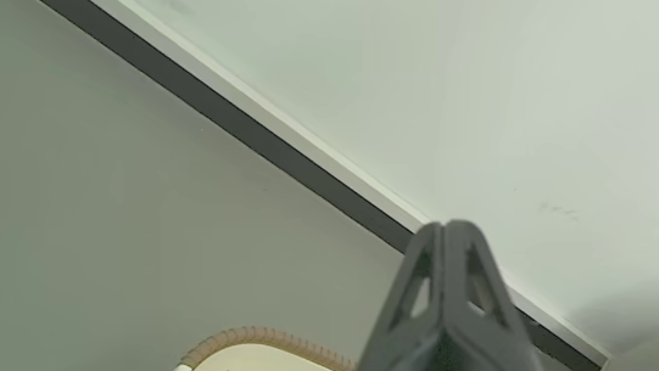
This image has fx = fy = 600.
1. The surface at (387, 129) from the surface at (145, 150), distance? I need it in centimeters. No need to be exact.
26 cm.
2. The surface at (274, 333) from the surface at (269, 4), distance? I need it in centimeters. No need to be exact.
35 cm.
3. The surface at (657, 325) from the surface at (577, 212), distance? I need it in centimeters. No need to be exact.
25 cm.
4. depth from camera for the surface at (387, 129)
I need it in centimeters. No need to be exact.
69 cm.
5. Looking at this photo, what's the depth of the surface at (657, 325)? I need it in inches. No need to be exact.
31 in.
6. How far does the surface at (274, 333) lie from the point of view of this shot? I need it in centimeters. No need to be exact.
43 cm.
